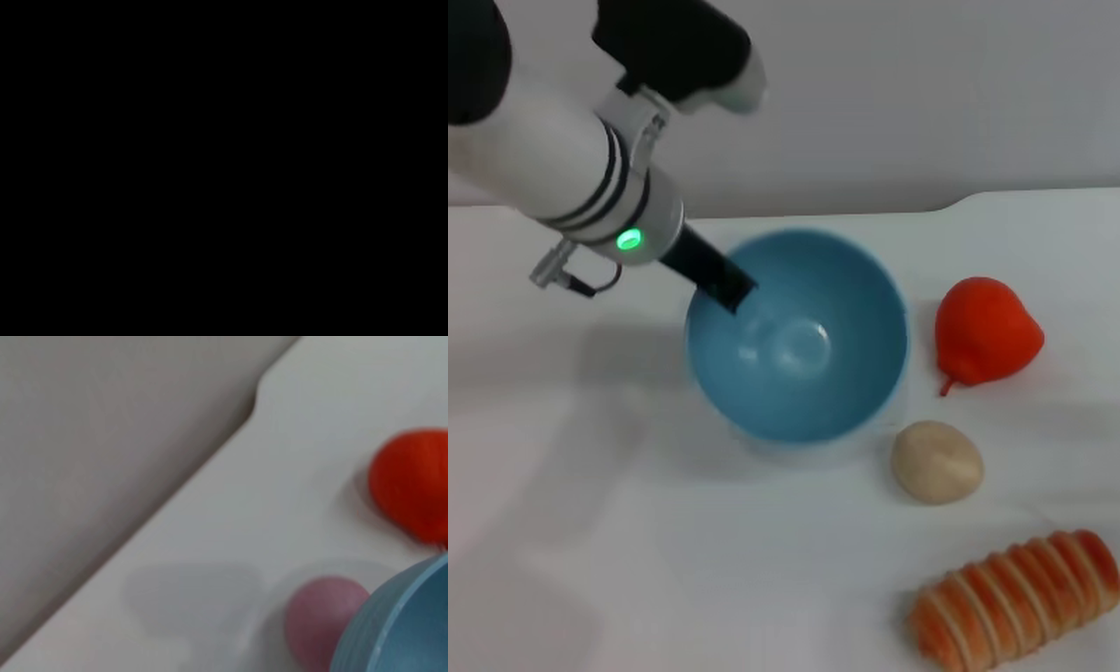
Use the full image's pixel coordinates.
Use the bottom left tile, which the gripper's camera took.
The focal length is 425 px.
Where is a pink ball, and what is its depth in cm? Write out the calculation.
Pixel: (322, 619)
Edges: (297, 658), (340, 577)
Size in the image = √((340 - 297)² + (658 - 577)²) = 92 px
Real size ≈ 6.1 cm
Depth = focal length · real size / size in the image = 425 · 6.1 / 92 = 28.2 cm
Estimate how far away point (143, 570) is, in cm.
34.3
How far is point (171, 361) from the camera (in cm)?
32.2
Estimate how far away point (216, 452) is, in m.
0.442
